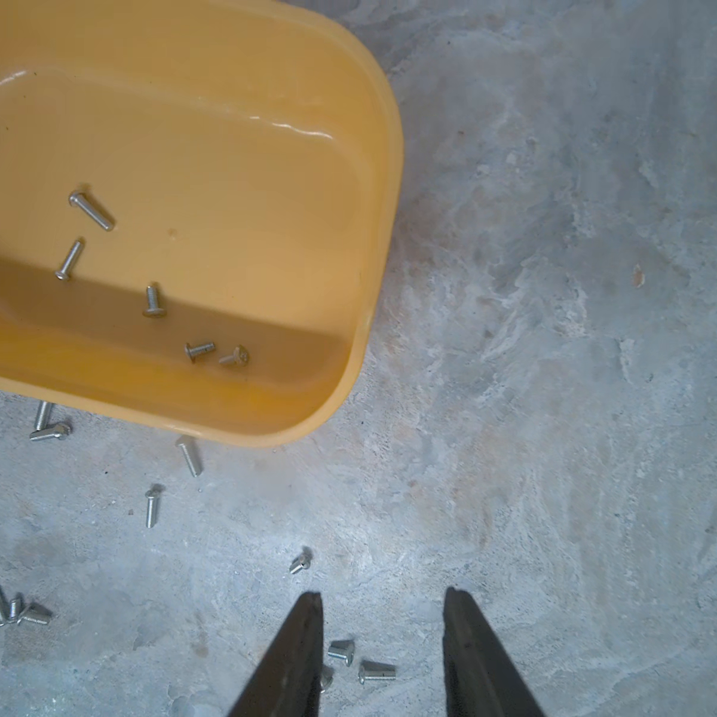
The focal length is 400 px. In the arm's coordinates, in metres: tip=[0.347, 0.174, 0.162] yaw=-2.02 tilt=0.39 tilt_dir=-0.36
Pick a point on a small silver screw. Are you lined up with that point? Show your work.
Small silver screw: at (155, 309)
Spot straight below the gripper: (394, 450)
Offset right in the image ≈ -0.137 m
Offset up in the image ≈ 0.076 m
Image right, in the arm's axes = (cos(yaw), sin(yaw)) = (cos(-2.02), sin(-2.02)) = (-0.434, -0.901)
Image up, in the arm's axes = (-sin(yaw), cos(yaw)) = (0.901, -0.434)
Move = offset right × image right + offset up × image up = -0.137 × (-0.434, -0.901) + 0.076 × (0.901, -0.434) = (0.128, 0.090) m
Goal = tip + move = (0.347, 0.174) + (0.128, 0.090) = (0.475, 0.264) m
Distance to move = √(0.128² + 0.090²) = 0.156 m
Lined up (within 0.02 m)? 0.156 ≥ 0.02, so no
